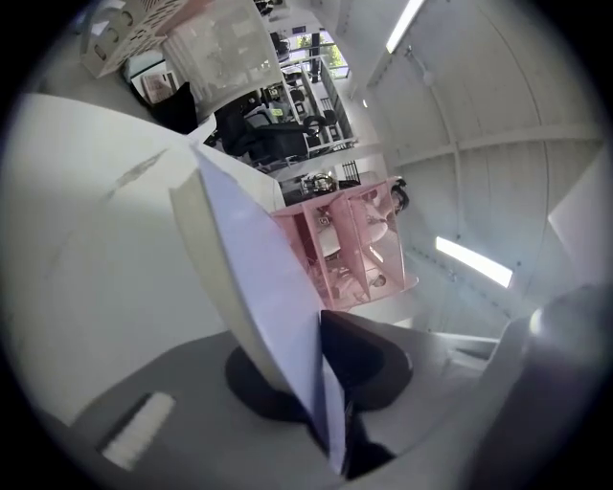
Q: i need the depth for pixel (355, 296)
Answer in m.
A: around 0.291 m
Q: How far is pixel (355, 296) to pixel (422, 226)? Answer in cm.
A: around 317.9 cm
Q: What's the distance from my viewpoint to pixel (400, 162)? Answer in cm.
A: around 231.6 cm
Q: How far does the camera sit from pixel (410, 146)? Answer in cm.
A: around 204.8 cm
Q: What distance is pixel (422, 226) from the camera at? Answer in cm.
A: around 250.0 cm
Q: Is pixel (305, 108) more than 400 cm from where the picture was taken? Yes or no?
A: no
